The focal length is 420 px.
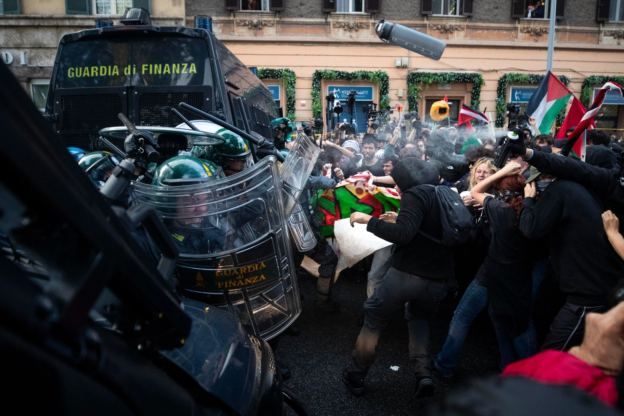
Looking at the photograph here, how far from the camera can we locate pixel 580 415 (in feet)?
1.79

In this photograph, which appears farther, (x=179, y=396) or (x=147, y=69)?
(x=147, y=69)

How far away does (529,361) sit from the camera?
0.99 metres

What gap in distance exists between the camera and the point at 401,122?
10.2 m

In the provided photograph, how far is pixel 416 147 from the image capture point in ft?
21.0

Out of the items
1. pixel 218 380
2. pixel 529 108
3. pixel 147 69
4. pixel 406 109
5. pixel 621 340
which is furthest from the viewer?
pixel 406 109

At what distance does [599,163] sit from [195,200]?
400cm

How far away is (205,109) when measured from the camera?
15.1ft

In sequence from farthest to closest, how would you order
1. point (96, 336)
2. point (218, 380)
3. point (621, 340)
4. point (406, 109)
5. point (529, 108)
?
point (406, 109), point (529, 108), point (218, 380), point (621, 340), point (96, 336)

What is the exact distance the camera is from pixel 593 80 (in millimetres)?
17531

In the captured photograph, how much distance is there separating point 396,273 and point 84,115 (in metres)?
4.02

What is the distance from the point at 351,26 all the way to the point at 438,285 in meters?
15.7

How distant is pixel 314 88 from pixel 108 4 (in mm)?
8348

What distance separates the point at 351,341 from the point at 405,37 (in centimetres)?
342

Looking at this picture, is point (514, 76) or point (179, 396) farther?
point (514, 76)

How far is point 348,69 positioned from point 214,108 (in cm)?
1319

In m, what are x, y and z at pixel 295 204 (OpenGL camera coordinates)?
(-0.11, 0.02, -2.63)

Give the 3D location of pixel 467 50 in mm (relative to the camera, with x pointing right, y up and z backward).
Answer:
(6421, 6512, -17234)

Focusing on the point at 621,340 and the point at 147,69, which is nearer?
the point at 621,340

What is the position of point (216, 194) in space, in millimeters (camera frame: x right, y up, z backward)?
(-455, 65, -1979)

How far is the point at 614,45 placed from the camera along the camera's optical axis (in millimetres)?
17828

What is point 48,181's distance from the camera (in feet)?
2.05

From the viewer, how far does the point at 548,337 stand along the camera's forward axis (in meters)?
2.68
